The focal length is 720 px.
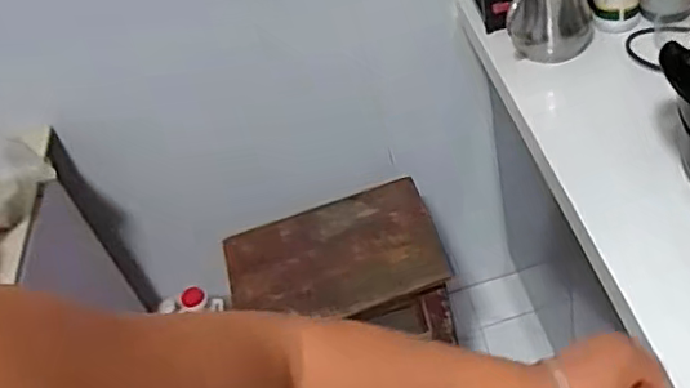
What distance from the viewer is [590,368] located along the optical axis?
1.759 ft

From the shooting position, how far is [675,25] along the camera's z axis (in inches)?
39.01

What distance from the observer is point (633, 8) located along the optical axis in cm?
100.0

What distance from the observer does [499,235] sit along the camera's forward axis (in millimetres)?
1653

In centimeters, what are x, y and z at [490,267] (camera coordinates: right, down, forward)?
(36.0, 18.0, 171.9)

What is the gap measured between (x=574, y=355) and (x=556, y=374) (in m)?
0.023

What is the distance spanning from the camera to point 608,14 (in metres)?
1.012

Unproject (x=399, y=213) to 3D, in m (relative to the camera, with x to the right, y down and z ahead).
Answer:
(0.103, 0.034, 1.290)

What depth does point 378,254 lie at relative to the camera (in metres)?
1.260

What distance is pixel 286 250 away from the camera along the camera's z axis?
1328 mm

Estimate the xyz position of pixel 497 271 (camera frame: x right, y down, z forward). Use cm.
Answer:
(37.6, 19.0, 172.0)

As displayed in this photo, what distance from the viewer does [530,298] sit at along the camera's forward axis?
5.566 feet

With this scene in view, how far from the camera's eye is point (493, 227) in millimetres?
1643

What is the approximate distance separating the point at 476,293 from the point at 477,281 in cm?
3.2
